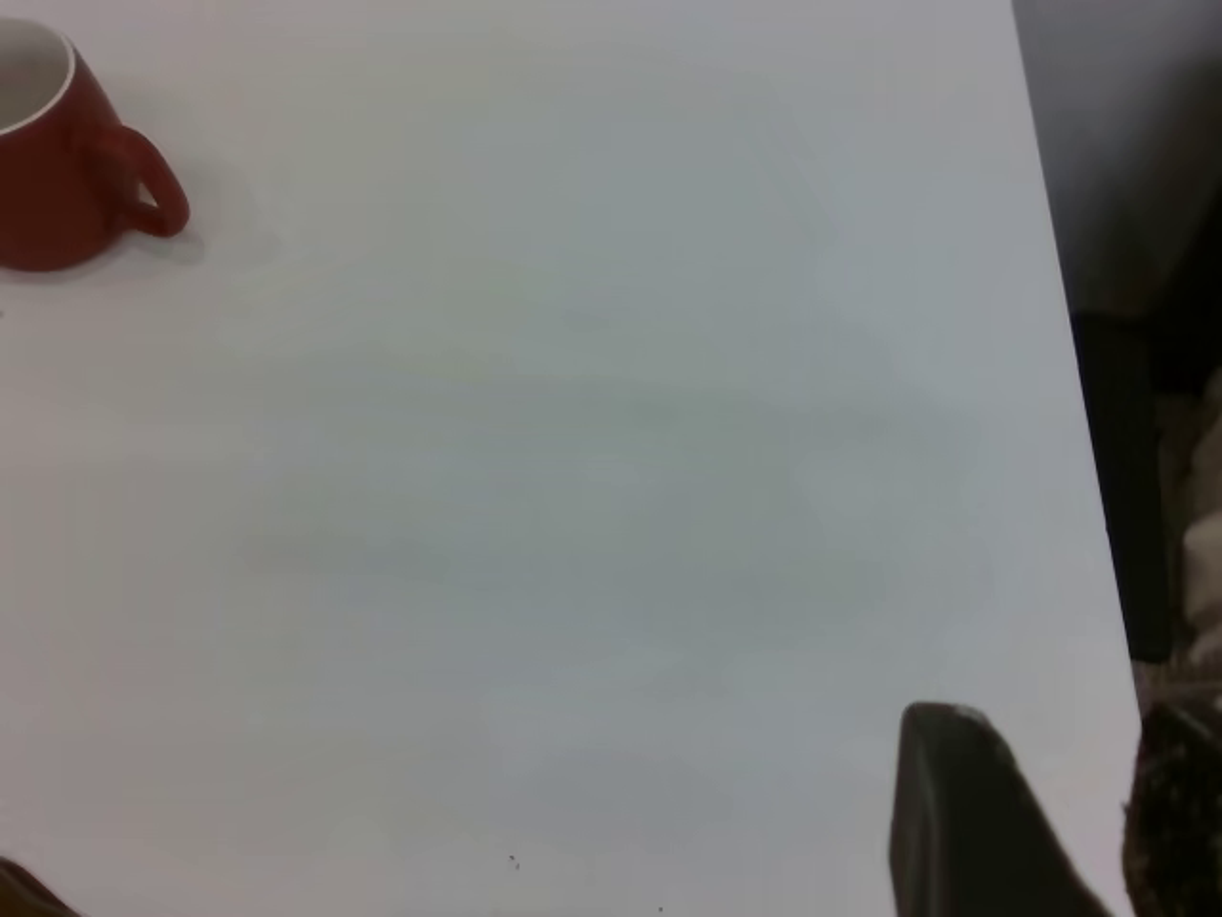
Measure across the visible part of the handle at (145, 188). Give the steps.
Actual span ~ 5.7 cm
Edge pixels: (109, 126), (172, 235)
Apparent span = sqrt((172 - 109)**2 + (235 - 126)**2) = 126 px
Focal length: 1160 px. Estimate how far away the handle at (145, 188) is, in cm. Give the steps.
Depth = focal length * actual span / apparent span = 1160 * 5.7 / 126 = 52.5 cm
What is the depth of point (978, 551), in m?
0.498
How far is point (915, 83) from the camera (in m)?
0.633
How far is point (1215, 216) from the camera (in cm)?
89.9
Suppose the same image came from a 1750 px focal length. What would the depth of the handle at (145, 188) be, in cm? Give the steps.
Depth = focal length * actual span / apparent span = 1750 * 5.7 / 126 = 79.2 cm
